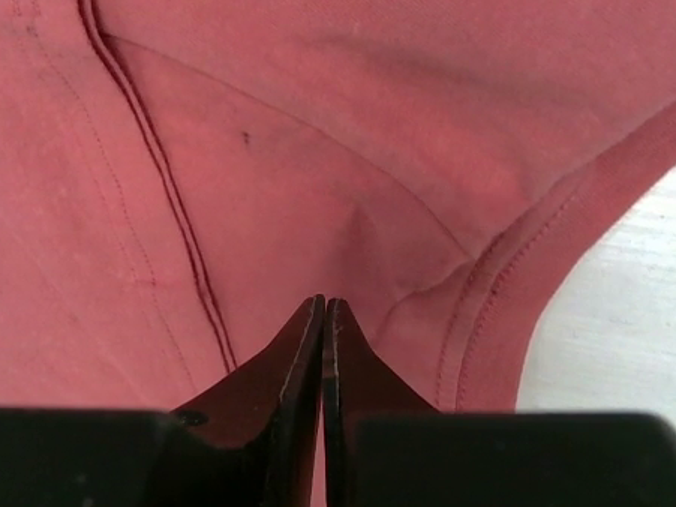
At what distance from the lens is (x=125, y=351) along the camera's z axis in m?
0.208

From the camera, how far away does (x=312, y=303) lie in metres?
0.144

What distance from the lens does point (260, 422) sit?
0.075 meters

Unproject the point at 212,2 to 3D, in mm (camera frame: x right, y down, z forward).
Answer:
(-32, -64, 149)

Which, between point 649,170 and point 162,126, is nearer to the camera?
point 649,170

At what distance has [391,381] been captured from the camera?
3.68 inches

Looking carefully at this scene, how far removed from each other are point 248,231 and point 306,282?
0.93 inches

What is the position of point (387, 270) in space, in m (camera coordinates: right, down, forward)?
(0.014, 0.005, 0.169)

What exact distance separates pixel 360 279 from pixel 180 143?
0.066 m

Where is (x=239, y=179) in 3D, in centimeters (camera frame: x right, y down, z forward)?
(-2.9, -2.2, 17.3)

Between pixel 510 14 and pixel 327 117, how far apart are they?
0.051m

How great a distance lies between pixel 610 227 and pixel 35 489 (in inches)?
6.06

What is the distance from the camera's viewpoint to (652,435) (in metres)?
0.035

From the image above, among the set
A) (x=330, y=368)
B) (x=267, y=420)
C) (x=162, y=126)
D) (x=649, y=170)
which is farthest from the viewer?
(x=162, y=126)

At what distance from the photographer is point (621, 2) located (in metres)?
0.123

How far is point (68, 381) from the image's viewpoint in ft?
0.746

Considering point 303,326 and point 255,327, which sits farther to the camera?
point 255,327

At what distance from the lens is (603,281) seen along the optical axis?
0.531ft

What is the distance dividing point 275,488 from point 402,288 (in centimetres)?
12.3

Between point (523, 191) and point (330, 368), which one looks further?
point (523, 191)

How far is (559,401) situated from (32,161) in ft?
0.585

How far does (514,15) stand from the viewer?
128 mm

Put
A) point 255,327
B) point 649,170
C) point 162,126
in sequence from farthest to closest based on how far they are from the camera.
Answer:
point 255,327
point 162,126
point 649,170
